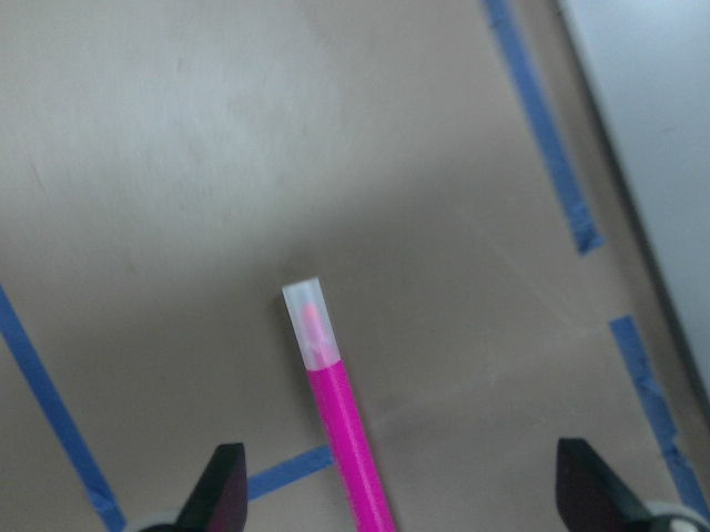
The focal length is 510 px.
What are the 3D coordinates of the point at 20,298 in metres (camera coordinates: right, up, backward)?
(-0.133, -0.012, -0.203)

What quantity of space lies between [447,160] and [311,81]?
6.2cm

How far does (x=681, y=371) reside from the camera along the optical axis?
0.687 feet

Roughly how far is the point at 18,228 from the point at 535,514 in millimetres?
236

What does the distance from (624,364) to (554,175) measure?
0.080 metres

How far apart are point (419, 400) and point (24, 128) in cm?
19.0

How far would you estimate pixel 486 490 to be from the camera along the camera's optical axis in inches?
8.24

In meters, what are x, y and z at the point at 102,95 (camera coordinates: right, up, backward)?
(-0.101, 0.068, -0.202)

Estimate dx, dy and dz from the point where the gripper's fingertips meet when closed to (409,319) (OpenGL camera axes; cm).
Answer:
(0.8, 3.7, -4.3)

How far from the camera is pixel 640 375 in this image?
8.26 inches

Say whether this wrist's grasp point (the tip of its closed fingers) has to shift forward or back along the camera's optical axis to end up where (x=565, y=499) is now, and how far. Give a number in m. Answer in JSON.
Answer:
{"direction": "back", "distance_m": 0.021}

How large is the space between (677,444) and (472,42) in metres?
0.183

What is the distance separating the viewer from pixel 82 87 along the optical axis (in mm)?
202

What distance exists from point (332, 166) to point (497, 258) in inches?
2.92

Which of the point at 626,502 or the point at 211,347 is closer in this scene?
the point at 626,502

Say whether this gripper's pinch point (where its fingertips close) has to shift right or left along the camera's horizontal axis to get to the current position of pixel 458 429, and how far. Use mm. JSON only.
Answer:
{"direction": "right", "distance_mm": 28}

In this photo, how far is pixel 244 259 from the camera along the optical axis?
0.202m

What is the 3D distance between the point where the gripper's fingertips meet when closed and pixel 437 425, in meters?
0.051

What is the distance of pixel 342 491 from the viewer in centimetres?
21.0

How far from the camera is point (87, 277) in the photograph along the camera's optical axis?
0.663 feet

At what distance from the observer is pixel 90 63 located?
7.94 inches

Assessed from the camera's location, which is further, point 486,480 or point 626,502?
point 486,480

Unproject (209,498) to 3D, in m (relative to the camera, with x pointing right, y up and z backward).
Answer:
(-0.034, -0.052, -0.116)

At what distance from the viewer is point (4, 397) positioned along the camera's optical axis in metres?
0.206

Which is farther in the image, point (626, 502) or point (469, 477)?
point (469, 477)
